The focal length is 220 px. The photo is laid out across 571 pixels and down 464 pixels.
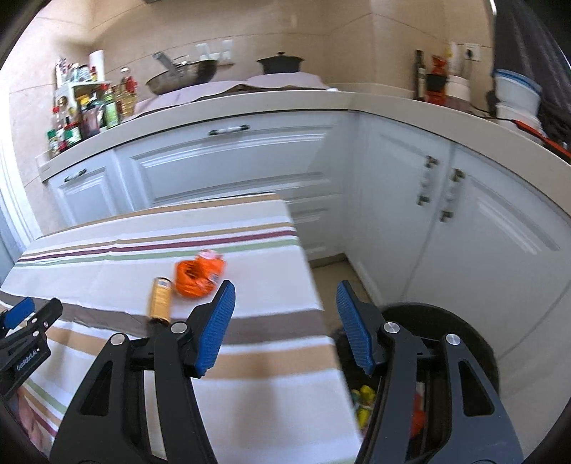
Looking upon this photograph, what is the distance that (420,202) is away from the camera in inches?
16.86

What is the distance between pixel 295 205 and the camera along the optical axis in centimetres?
79.7

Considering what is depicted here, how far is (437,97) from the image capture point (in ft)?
1.976

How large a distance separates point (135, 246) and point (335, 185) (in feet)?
2.215

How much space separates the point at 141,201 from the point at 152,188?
7.1 centimetres

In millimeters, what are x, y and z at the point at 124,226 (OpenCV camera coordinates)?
(-300, -7, 327)

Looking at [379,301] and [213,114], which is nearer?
[213,114]

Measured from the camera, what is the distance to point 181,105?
49.7cm

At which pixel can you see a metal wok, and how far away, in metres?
(186, 75), 0.593 metres

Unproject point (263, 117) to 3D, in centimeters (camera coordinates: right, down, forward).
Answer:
(-6.7, -33.2, 58.7)

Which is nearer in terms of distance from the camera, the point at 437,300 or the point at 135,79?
the point at 437,300

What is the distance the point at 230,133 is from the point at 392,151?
1.528 ft

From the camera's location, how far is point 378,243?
687mm

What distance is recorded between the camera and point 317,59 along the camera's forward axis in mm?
924

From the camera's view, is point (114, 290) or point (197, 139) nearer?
point (114, 290)

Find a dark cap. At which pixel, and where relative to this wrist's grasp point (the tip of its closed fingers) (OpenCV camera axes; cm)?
[158, 321], offset (-11.5, 4.4, 3.0)

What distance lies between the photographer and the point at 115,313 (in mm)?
178

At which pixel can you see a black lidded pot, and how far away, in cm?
(280,64), 69.7 cm

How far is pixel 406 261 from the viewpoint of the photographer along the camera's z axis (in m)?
0.551

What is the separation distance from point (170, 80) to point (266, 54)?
56.3cm
